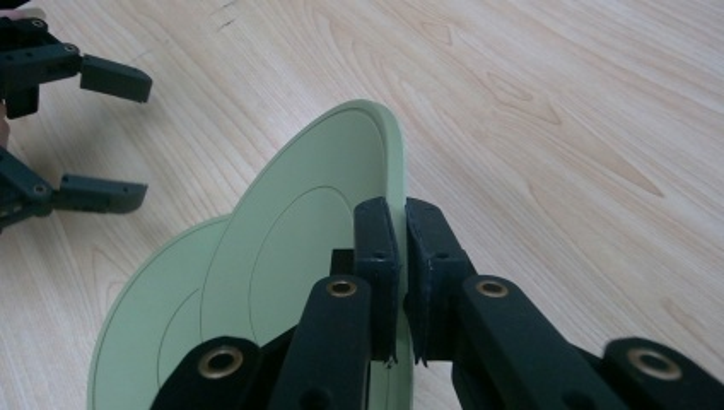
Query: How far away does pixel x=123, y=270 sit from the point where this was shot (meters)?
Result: 0.231 m.
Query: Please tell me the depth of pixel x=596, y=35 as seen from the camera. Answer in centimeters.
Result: 27.0 cm.
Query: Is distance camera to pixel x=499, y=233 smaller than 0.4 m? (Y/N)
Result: Y.
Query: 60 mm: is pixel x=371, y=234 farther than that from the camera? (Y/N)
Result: Y.
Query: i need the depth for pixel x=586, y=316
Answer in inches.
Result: 7.7 in.
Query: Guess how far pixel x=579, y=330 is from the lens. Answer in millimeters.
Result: 193 mm.
